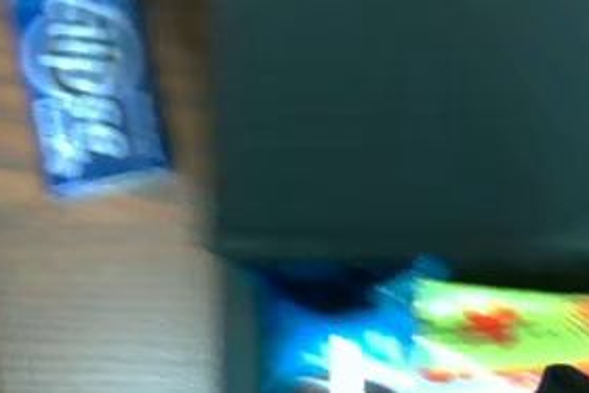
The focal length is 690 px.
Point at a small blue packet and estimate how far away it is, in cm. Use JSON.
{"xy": [89, 76], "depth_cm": 20.5}
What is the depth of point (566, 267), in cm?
19.1
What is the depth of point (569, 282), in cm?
19.3
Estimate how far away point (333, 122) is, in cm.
15.7
